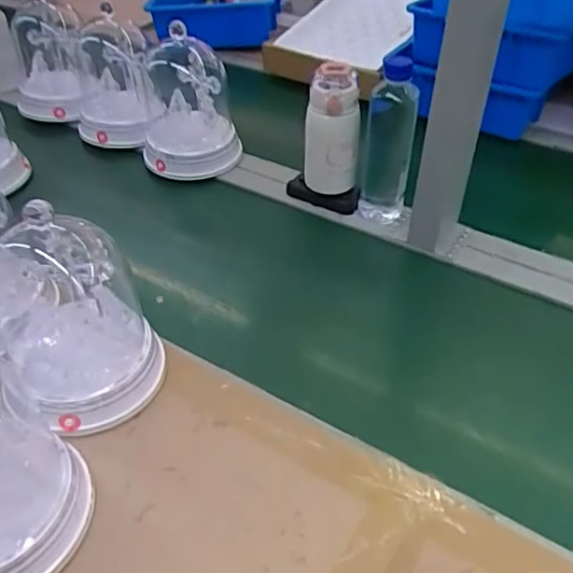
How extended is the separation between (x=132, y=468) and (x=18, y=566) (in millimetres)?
116

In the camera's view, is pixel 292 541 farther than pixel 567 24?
No

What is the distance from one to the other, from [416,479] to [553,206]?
1.701 feet

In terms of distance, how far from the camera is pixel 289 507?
0.492m

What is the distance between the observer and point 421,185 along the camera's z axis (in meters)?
0.746

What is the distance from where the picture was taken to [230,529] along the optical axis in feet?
1.562

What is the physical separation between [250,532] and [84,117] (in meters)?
0.761

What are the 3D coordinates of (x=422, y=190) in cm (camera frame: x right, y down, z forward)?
(17.5, -12.3, 75.4)

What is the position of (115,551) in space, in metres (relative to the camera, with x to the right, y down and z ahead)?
(-0.135, 0.209, 0.461)

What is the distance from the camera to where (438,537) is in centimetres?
47.8

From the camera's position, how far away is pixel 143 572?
1.478ft

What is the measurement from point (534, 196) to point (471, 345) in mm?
256

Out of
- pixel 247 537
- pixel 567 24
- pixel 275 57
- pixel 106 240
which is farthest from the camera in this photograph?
pixel 275 57

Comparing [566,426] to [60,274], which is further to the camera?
[566,426]

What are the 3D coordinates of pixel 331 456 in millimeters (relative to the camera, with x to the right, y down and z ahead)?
(41, 153, 526)

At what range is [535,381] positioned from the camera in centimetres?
69.5

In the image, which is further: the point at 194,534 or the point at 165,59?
the point at 165,59

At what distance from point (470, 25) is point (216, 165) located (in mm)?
441

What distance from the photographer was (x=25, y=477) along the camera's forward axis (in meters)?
0.468

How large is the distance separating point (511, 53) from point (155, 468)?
73.3 cm

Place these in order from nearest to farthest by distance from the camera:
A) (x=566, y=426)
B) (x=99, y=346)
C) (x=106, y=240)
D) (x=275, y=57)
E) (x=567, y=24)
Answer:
(x=106, y=240) < (x=99, y=346) < (x=566, y=426) < (x=567, y=24) < (x=275, y=57)

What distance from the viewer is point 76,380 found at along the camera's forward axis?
0.551 metres

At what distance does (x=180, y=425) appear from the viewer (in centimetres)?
55.3
